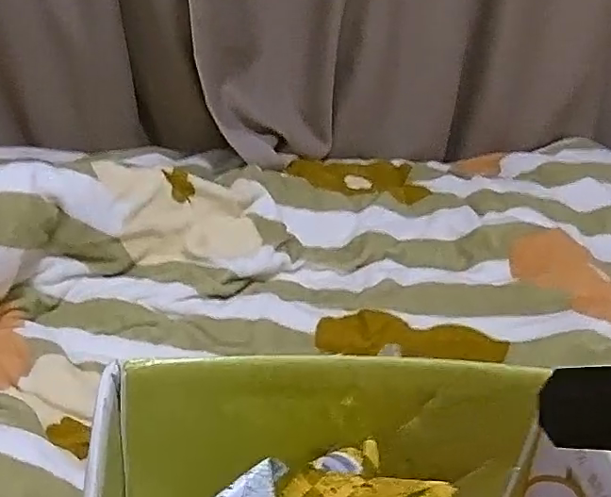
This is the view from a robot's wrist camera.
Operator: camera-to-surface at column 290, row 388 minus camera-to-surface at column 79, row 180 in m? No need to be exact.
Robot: Roughly -0.54 meters.
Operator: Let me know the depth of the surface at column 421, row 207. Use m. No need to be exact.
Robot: Roughly 1.19 meters.
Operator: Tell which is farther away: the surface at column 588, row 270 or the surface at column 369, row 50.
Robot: The surface at column 369, row 50.
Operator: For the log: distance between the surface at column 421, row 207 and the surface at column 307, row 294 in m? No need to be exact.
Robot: Roughly 0.33 meters.
